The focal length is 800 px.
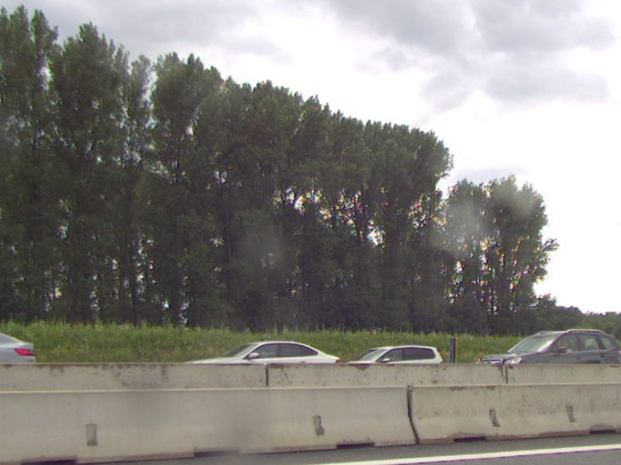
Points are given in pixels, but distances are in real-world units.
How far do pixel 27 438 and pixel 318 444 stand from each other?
3570 millimetres

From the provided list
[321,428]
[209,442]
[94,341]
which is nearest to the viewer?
[209,442]

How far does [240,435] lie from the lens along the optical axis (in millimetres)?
9798

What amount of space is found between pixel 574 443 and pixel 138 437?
5.40 metres

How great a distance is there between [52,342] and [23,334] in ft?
1.79

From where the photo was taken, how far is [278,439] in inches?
394

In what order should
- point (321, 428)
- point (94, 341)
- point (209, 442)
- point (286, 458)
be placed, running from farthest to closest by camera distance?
point (94, 341), point (321, 428), point (209, 442), point (286, 458)

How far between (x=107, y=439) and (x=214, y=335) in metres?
43.4

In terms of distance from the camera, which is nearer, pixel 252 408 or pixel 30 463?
pixel 30 463

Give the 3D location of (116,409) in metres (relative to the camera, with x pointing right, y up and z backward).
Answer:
(-2.27, -2.00, -9.20)

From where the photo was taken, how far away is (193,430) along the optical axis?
31.3ft

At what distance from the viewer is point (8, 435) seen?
28.1 ft

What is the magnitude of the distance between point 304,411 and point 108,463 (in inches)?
119

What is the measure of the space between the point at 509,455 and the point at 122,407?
4726mm

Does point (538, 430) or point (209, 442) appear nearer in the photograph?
point (209, 442)

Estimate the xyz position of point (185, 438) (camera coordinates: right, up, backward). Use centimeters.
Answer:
(-151, -239, -939)

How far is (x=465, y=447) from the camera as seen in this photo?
392 inches

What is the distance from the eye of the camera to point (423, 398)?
1133cm

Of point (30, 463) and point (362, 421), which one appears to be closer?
point (30, 463)

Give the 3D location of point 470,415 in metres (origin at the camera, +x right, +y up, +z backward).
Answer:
(2.39, -2.62, -11.67)

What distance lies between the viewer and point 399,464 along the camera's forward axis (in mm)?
8935

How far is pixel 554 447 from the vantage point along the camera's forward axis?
9737 mm

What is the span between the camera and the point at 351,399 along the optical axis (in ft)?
35.4
